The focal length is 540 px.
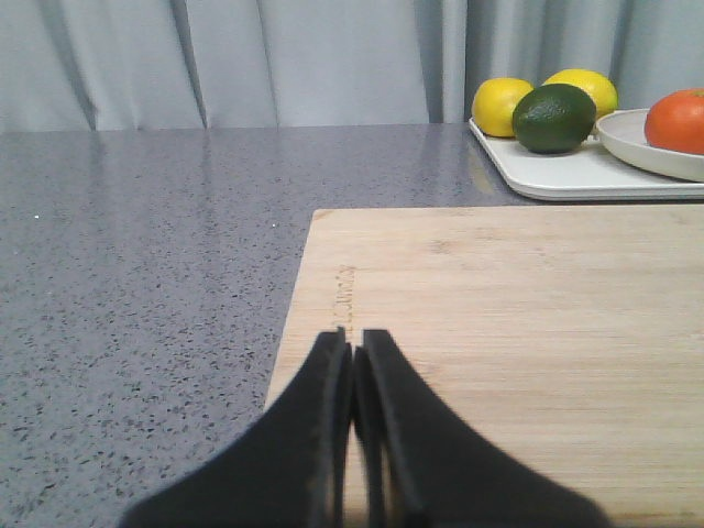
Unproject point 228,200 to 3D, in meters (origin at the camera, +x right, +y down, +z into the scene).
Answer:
(-0.103, -0.032, 0.445)

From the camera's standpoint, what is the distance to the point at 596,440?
7.08 inches

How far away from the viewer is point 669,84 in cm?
67.4

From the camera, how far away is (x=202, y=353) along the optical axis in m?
0.253

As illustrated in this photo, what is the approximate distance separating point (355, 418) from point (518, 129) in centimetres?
44.9

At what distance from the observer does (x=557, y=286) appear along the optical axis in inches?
10.70

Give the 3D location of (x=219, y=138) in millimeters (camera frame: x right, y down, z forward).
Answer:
(-158, -120, 639)

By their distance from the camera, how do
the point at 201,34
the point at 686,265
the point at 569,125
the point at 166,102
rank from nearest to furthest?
the point at 686,265
the point at 569,125
the point at 201,34
the point at 166,102

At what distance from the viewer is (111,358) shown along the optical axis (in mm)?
252

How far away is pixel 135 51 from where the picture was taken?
0.631 metres

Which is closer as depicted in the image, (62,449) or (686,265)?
(62,449)

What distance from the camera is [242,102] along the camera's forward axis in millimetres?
663

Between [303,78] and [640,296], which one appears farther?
[303,78]

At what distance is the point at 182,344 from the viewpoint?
0.853ft

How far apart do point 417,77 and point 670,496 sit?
22.35 inches

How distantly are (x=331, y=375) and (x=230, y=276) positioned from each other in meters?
0.236

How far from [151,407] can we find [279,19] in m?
0.529

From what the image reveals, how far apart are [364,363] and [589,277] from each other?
0.207m

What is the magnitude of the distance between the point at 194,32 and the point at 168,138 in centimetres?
12.3

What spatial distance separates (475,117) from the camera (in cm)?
59.4

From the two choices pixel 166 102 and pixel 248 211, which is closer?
pixel 248 211

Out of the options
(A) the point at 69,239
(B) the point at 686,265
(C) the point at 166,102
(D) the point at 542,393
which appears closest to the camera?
(D) the point at 542,393

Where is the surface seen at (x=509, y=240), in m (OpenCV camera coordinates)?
(0.093, 0.000, 0.321)
